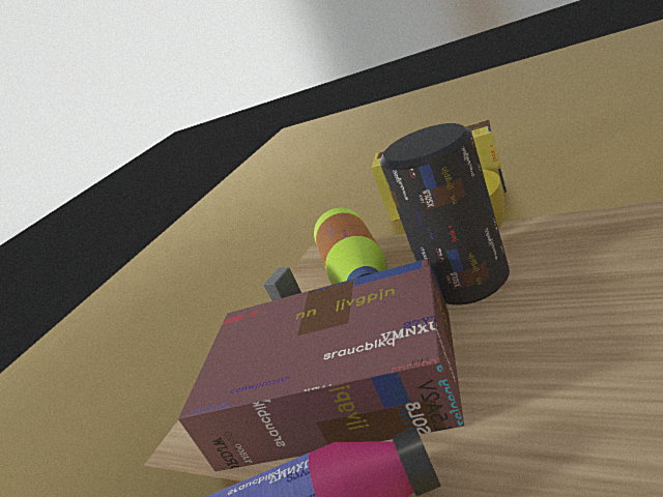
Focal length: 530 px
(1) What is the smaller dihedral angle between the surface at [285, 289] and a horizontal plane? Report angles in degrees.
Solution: 90°.
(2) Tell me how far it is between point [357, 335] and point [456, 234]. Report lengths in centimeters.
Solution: 10 centimetres.
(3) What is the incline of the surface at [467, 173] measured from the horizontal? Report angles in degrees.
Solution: 90°.
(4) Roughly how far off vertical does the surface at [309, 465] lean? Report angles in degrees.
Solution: 84°.
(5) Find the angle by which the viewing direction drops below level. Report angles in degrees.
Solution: 25°.
